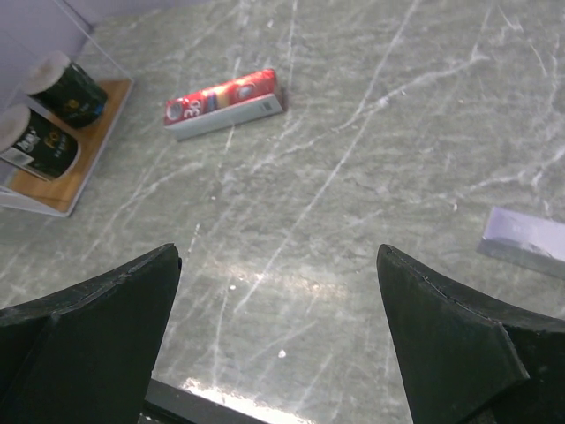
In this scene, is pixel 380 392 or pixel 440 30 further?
pixel 440 30

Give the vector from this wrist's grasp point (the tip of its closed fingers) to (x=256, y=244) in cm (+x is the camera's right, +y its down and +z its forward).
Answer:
(-3.9, 2.7, 31.8)

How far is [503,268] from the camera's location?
36.3 centimetres

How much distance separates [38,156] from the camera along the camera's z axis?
1.913 feet

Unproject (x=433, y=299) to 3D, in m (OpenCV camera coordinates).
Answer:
(0.038, 0.023, 0.090)

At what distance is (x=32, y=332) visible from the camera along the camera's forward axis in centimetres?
6.6

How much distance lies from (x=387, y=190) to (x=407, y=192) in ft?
0.08

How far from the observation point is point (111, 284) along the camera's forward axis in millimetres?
97

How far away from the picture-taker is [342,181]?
0.46 m

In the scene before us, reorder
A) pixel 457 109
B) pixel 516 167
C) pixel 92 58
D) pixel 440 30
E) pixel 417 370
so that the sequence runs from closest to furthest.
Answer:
pixel 417 370, pixel 516 167, pixel 457 109, pixel 440 30, pixel 92 58

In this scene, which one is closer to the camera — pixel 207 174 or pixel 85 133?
pixel 207 174

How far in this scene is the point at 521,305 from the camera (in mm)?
345

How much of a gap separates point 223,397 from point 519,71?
0.55 m

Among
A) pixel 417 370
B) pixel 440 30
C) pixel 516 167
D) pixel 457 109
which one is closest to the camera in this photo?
pixel 417 370

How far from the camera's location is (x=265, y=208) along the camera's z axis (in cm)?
48.5

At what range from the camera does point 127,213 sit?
565mm

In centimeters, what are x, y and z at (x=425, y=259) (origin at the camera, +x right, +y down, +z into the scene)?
(15.5, 5.5, 39.1)

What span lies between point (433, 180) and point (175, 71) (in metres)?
0.53

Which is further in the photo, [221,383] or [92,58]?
[92,58]

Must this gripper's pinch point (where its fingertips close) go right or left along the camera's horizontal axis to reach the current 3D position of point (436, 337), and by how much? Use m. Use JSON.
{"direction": "right", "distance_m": 0.043}

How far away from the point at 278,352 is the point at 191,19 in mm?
686

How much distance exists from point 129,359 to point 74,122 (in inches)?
27.10

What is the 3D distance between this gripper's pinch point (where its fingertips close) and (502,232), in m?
0.28

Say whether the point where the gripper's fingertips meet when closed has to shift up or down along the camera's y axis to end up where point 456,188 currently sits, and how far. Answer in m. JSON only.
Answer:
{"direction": "up", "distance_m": 0.044}

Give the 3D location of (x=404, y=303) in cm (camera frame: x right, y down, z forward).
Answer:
(3.8, 3.0, 11.3)

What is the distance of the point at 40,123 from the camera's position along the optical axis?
1.897 ft

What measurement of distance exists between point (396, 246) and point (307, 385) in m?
0.19
